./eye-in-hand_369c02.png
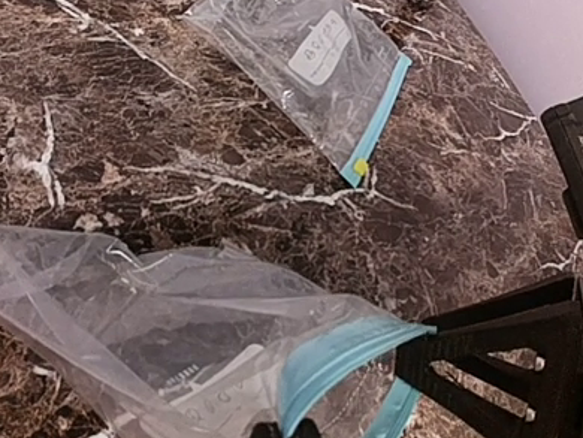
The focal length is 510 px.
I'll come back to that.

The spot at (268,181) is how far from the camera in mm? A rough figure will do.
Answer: about 339 millimeters
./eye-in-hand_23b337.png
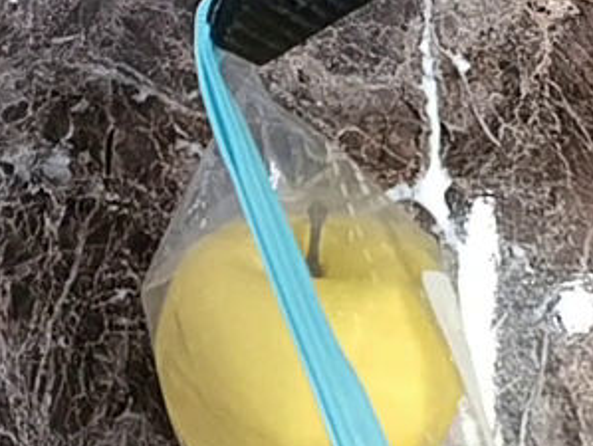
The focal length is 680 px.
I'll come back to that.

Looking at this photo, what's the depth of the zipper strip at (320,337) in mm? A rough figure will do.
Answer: about 100 millimeters
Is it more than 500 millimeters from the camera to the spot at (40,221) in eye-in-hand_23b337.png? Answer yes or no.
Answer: no
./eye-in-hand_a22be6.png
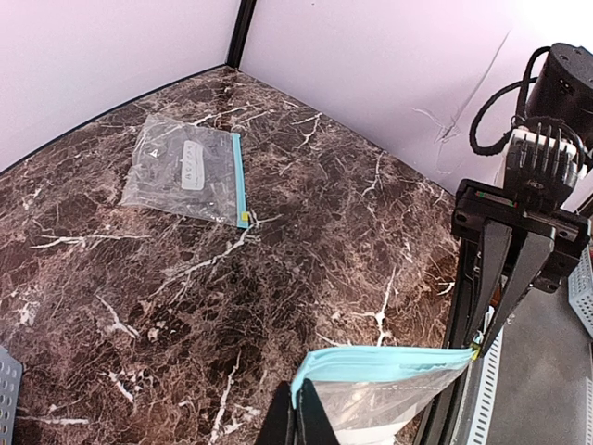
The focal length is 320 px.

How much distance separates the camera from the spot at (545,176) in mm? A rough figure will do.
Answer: about 103 millimeters
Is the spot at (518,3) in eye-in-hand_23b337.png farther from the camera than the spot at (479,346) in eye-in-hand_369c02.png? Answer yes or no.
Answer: yes
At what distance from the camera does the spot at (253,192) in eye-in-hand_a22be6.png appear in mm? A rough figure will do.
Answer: about 492 millimeters
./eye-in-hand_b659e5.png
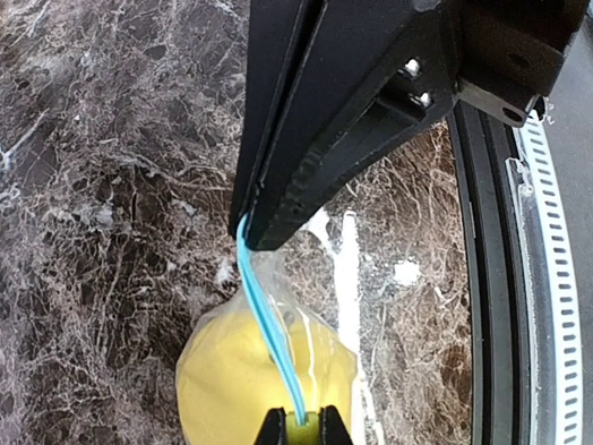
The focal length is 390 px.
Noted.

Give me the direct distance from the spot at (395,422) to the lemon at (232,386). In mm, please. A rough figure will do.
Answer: about 140 millimeters
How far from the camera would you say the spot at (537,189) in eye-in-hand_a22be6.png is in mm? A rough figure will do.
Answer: about 121 millimeters
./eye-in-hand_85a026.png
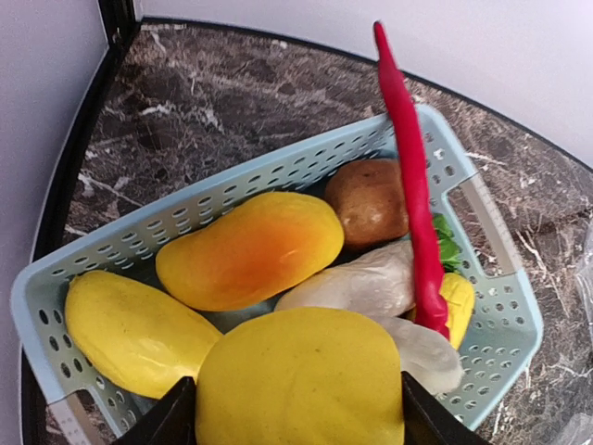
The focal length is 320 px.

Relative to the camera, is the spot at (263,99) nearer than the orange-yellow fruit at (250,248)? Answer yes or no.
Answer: no
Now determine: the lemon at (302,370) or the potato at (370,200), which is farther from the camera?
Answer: the potato
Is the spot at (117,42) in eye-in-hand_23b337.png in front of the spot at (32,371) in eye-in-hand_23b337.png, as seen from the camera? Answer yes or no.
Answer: no
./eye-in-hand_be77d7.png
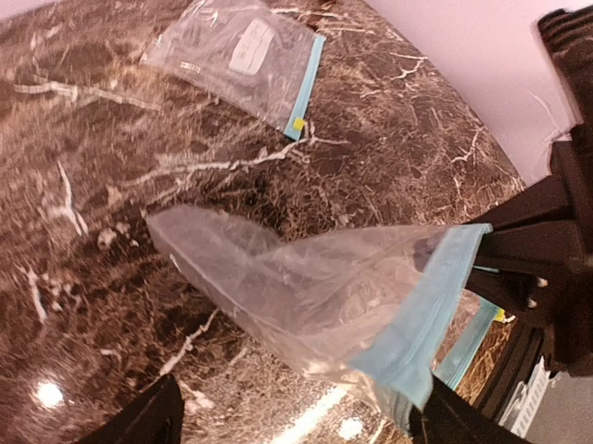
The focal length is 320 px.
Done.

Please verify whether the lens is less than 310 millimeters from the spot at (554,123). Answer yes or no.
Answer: no
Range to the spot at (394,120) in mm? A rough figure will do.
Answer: about 384 millimeters
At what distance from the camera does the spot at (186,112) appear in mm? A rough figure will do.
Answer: about 275 millimeters
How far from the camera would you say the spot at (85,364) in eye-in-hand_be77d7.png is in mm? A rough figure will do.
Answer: about 169 millimeters
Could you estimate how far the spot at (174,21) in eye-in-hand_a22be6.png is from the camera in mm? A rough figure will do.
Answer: about 553 millimeters
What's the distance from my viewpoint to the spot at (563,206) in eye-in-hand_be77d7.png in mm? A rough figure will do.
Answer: about 93 millimeters
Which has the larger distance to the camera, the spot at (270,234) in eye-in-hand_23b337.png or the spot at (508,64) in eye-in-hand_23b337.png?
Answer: the spot at (508,64) in eye-in-hand_23b337.png
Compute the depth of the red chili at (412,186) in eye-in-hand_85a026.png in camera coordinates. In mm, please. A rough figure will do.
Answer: about 180 millimeters
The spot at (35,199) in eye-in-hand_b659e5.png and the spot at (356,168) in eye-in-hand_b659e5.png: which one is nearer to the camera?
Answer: the spot at (356,168) in eye-in-hand_b659e5.png
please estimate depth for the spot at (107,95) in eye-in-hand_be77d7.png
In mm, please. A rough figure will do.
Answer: about 253 millimeters
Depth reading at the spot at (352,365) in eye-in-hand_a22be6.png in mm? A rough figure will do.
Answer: about 106 millimeters
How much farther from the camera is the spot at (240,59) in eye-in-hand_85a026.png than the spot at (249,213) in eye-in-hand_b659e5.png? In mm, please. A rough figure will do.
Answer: 180 millimeters
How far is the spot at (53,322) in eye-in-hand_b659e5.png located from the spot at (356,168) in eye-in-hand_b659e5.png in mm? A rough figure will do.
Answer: about 187 millimeters
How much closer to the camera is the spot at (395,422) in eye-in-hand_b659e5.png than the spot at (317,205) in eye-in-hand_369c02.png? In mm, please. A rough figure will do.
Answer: 139 millimeters
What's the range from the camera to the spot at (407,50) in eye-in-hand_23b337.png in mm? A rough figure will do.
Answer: about 258 millimeters
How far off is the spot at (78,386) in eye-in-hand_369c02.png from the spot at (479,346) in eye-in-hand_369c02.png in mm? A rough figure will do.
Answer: about 175 millimeters
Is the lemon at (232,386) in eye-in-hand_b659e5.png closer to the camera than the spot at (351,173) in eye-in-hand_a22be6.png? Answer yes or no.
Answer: yes
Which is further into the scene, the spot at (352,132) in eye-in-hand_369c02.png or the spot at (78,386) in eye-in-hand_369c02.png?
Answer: the spot at (352,132) in eye-in-hand_369c02.png
